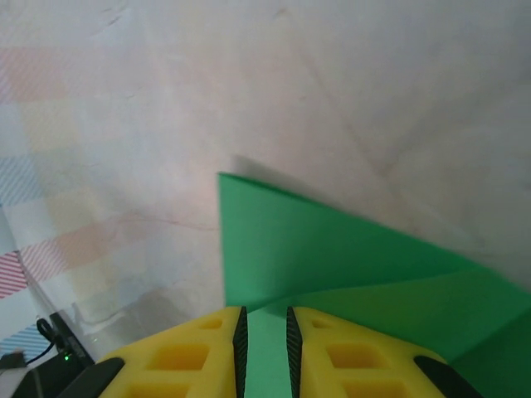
In the left-right direction, the paper at pixel column 295, row 252 is displaced from the claw by 8 millimeters right.
Along where the gripper points, the separation between its tips and the paper at pixel column 295, row 252 is 5 millimeters.
